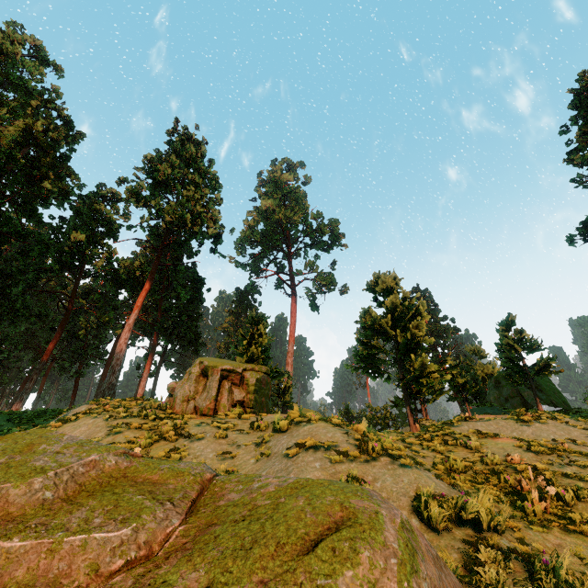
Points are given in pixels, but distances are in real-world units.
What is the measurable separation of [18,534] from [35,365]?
224 feet

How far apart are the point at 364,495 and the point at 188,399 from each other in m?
12.0

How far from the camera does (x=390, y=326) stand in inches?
751

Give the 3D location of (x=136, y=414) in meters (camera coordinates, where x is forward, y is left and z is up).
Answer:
(11.20, 6.00, -4.60)

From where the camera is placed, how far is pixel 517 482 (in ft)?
25.2

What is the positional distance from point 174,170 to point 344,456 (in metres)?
31.6

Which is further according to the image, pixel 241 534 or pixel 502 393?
pixel 502 393

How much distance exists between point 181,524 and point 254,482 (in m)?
0.69

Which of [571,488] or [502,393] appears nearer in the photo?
[571,488]

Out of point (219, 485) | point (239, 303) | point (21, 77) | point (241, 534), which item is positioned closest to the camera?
point (241, 534)

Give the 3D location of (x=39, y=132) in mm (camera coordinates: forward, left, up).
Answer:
(27094, 23495, 14859)

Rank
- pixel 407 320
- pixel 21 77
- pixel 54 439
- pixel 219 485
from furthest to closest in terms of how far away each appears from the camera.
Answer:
pixel 21 77
pixel 407 320
pixel 54 439
pixel 219 485

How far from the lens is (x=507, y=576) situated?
13.0 ft

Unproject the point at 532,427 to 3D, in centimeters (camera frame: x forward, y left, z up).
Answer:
(1308, -1061, -595)

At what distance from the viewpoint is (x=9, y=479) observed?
2.56m

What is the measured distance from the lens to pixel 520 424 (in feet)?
44.0

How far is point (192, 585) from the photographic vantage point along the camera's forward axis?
1.70m

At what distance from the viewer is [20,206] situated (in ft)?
88.8

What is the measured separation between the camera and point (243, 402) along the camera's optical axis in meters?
13.0

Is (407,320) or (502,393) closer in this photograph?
(407,320)

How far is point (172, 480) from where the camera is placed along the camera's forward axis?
2803 mm

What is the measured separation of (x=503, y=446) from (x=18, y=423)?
20934mm

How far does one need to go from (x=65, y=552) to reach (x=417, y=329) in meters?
17.8
